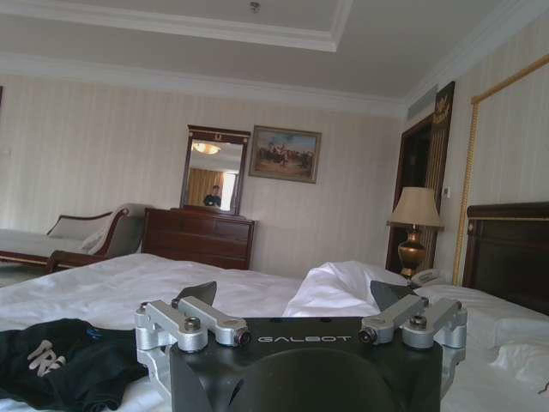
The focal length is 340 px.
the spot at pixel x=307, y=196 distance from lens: 153.5 in
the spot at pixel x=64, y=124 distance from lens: 155.1 in
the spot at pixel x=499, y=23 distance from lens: 86.6 in
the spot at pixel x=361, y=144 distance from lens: 153.4 in
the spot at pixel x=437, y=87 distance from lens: 120.1 in
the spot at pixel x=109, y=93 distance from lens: 155.2 in
